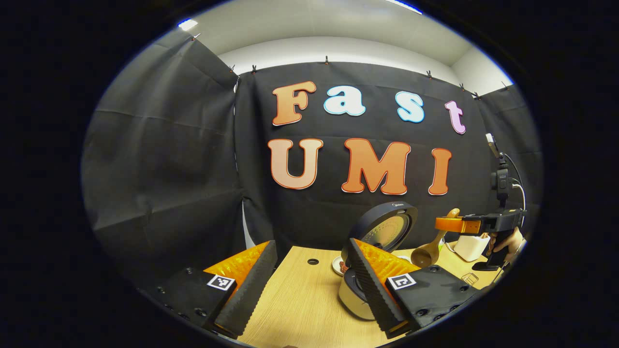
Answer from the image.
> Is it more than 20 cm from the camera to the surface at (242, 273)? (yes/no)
No
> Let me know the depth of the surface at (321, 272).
58.7 cm
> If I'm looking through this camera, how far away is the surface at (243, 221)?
102.7 cm
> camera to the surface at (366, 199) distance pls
80.0 cm
